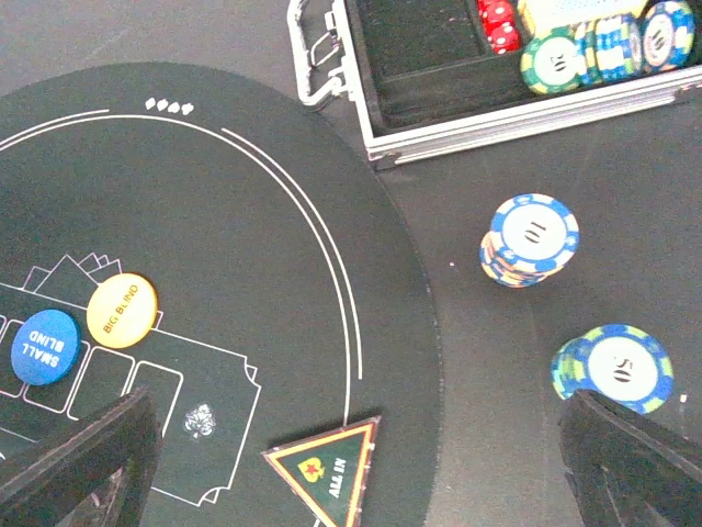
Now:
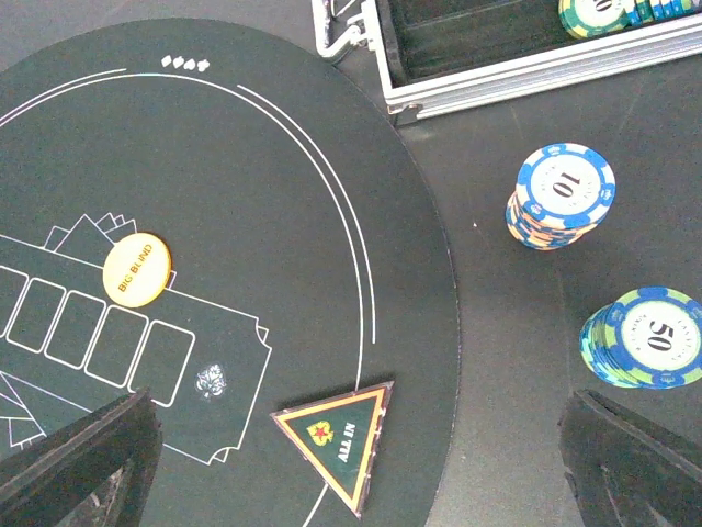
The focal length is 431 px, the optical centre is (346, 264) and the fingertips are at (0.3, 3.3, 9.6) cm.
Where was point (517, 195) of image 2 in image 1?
[491, 240]
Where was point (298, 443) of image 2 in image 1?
[290, 480]
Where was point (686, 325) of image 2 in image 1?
[644, 358]
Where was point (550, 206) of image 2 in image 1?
[521, 252]
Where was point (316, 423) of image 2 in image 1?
[307, 459]
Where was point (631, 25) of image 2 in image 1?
[584, 85]
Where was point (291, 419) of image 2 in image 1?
[282, 457]
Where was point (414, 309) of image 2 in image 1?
[397, 344]
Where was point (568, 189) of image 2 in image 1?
[537, 236]
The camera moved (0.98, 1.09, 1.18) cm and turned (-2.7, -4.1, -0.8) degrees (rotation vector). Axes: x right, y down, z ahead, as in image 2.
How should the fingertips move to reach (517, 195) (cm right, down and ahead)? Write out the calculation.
In image 1: (491, 240)
Lens distortion: small
With the camera's turn undone = (491, 240) rotated by (2.7, 4.1, 0.8) degrees = (527, 221)
Parallax in y = 221 - 195 = 26 px
Pixels from centre = 221 - 264 = -43 px
Depth = (focal length * move down - pixels from centre * move ahead) / parallax = (431 * 1.09 - (-43) * 1.18) / 26 = (469.79 - (-50.74)) / 26 = 520.53 / 26 = 20.0 cm
Right of the camera = (x - centre x) * depth / focal length = (517 - 346) * 20.0 / 431 = 7.9 cm
Down from the camera = (y - centre y) * depth / focal length = (195 - 264) * 20.0 / 431 = -3.2 cm
From the fingertips = (right, down, depth) - fingertips = (7.9, -3.2, 20.0) - (0.3, 3.3, 9.6) = (7.6, -6.5, 10.4) cm
Between the fingers? no
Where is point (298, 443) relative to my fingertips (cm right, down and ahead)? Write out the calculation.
In image 1: (290, 480)
Lens distortion: small
With the camera's turn undone = (290, 480) rotated by (2.7, 4.1, 0.8) degrees = (319, 453)
Parallax in x = 319 - 298 = 21 px
Pixels from centre = 319 - 346 = -27 px
Depth = (focal length * move right - pixels from centre * move ahead) / parallax = (431 * 0.98 - (-27) * 1.18) / 21 = (422.38 - (-31.86)) / 21 = 454.24 / 21 = 21.6 cm
Right of the camera = (x - centre x) * depth / focal length = (298 - 346) * 21.6 / 431 = -2.4 cm
Down from the camera = (y - centre y) * depth / focal length = (443 - 264) * 21.6 / 431 = 9.0 cm
From the fingertips = (right, down, depth) - fingertips = (-2.4, 9.0, 21.6) - (0.3, 3.3, 9.6) = (-2.7, 5.7, 12.0) cm
Between the fingers? no
